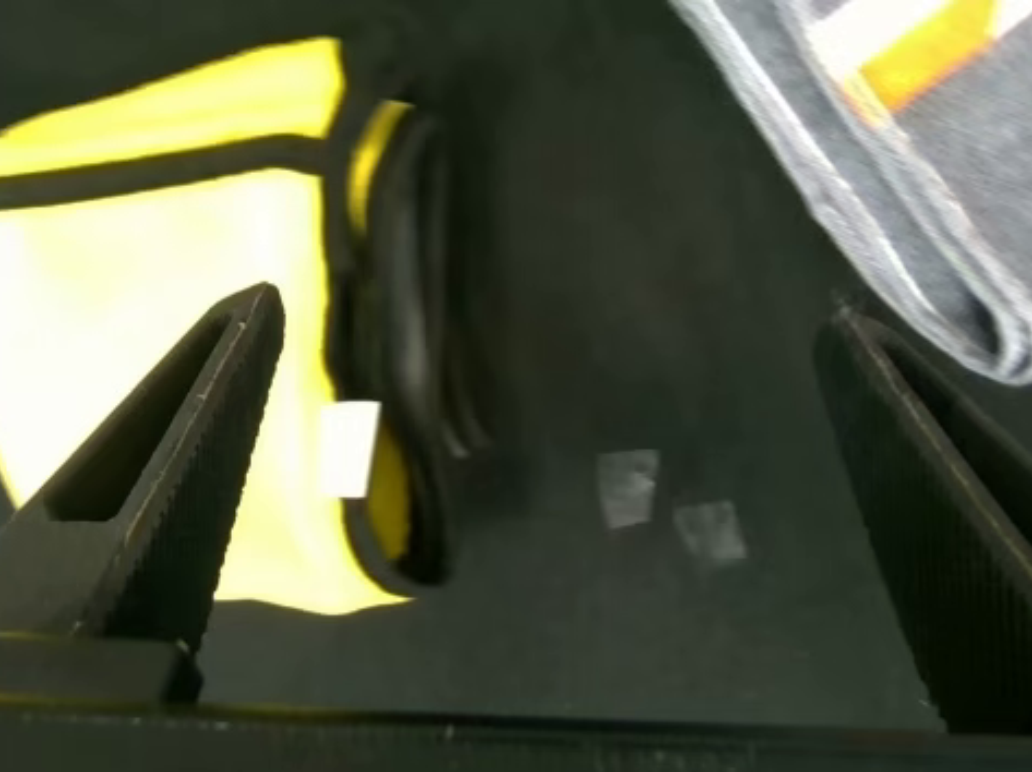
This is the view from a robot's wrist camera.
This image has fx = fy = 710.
[request] width check, the small white tag at x=348, y=428 vs 3cm: is it wider
(Y/N)
[reply] N
[request] How long does the small white tag at x=348, y=428 measure from end to end? A rough figure will do.
[reply] 2cm
[request] Find the depth of the cloth at x=978, y=121. A rough figure will do.
[reply] 22cm
